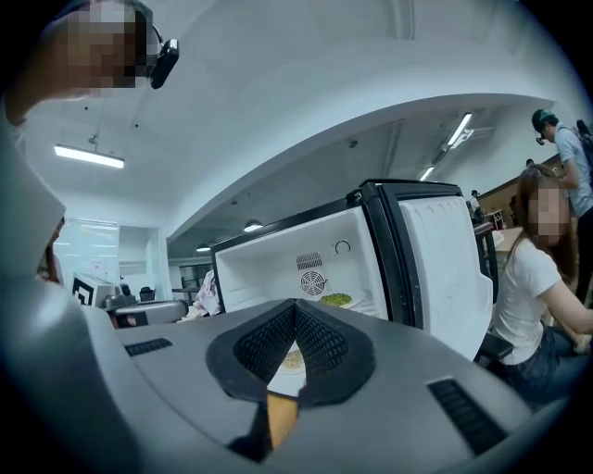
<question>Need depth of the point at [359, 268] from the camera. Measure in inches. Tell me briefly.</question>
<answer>The point at [359, 268] sits about 15.4 inches away.</answer>
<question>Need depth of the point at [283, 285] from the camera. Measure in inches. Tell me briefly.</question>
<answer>The point at [283, 285] sits about 19.6 inches away.</answer>
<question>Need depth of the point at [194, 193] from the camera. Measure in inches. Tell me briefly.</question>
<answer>The point at [194, 193] sits about 80.9 inches away.</answer>
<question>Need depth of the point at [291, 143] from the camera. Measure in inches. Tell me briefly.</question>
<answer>The point at [291, 143] sits about 48.1 inches away.</answer>
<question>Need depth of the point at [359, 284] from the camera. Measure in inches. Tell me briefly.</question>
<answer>The point at [359, 284] sits about 15.5 inches away.</answer>
